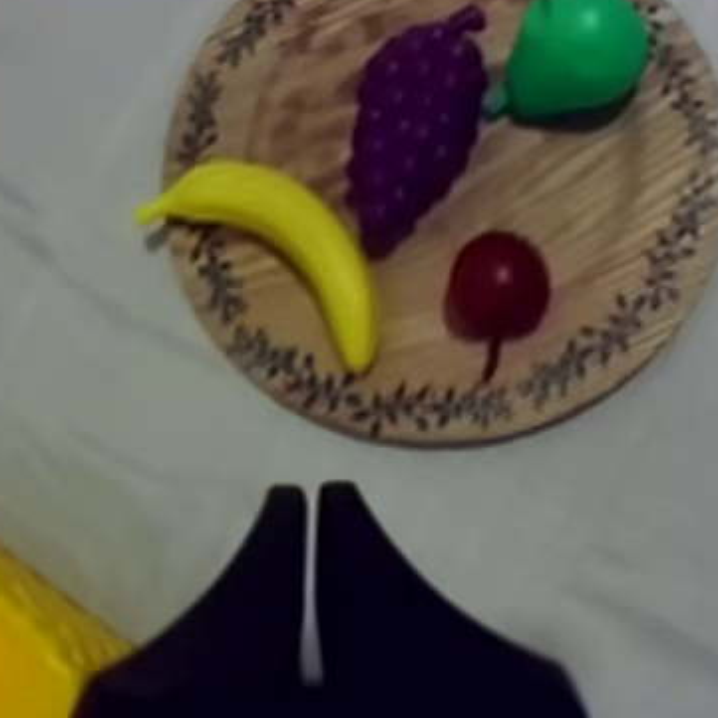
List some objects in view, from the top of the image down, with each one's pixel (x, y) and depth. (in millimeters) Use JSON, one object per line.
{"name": "purple toy grapes", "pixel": [420, 96], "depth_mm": 368}
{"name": "yellow toy banana", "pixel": [271, 205], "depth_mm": 396}
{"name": "red toy cherry", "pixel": [500, 285], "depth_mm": 352}

